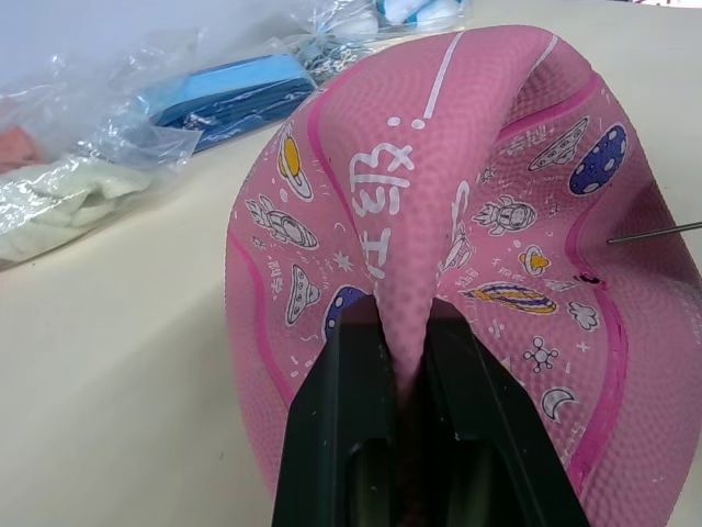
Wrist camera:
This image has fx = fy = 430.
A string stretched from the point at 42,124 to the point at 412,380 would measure 49 cm.
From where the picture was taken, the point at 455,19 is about 59 cm away.
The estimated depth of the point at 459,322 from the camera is 7 cm.
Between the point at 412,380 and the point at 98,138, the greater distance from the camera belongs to the point at 98,138.
